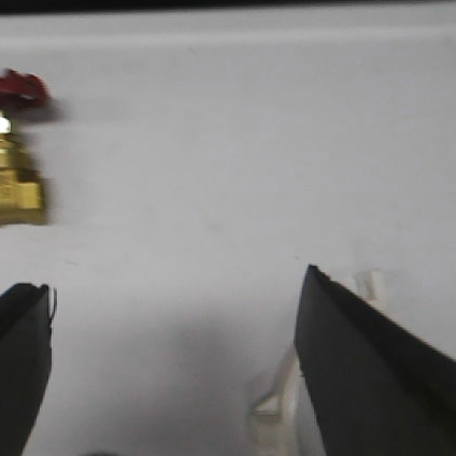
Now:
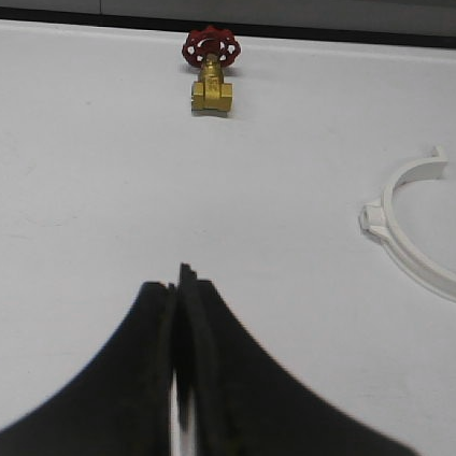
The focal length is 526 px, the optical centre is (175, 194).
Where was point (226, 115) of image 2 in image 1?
[41, 221]
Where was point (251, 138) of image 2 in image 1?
[83, 265]
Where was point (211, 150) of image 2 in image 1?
hidden
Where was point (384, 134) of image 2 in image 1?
[299, 223]
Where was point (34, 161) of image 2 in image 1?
out of view
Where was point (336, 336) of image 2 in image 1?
out of view
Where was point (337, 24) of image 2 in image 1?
out of view
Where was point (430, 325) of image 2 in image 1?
out of view
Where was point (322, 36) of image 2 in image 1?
[213, 1]
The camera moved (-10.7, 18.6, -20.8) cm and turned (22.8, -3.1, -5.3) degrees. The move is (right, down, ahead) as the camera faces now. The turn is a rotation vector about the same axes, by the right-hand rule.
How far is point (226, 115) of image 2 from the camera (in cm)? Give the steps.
Match in image 1: (41, 221)
Lens distortion: small
With the camera's turn undone = (41, 221) rotated by (-22.8, 3.1, 5.3) degrees = (47, 432)
Parallax in y = 432 - 115 = 317 px
Pixels from centre = 432 - 194 = 238 px
Depth = (focal length · move down - pixels from centre · move ahead) / parallax = (526 · 18.6 - 238 · (-20.8)) / 317 = (9783.6 - (-4950.4)) / 317 = 14734 / 317 = 46.5 cm
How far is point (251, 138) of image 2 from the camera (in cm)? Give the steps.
Match in image 1: (83, 265)
Lens distortion: small
With the camera's turn undone = (83, 265) rotated by (-22.8, 3.1, 5.3) degrees = (84, 492)
Parallax in y = 492 - 138 = 354 px
Pixels from centre = 492 - 194 = 298 px
Depth = (focal length · move down - pixels from centre · move ahead) / parallax = (526 · 18.6 - 298 · (-20.8)) / 354 = (9783.6 - (-6198.4)) / 354 = 15982 / 354 = 45.1 cm
